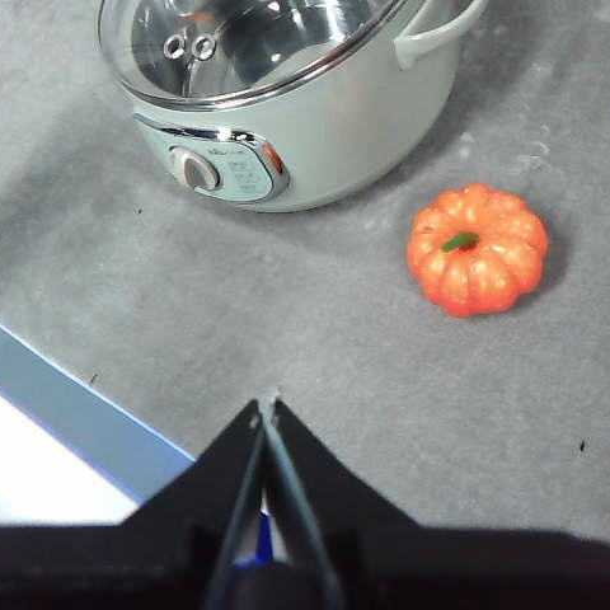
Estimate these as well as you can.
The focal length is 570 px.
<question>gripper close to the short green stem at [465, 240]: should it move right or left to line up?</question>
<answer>right</answer>
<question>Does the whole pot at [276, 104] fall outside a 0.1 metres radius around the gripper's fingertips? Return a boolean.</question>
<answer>True</answer>
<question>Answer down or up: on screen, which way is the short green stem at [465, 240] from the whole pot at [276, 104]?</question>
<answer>down</answer>
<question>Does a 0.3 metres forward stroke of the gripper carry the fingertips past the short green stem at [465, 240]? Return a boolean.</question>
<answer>True</answer>
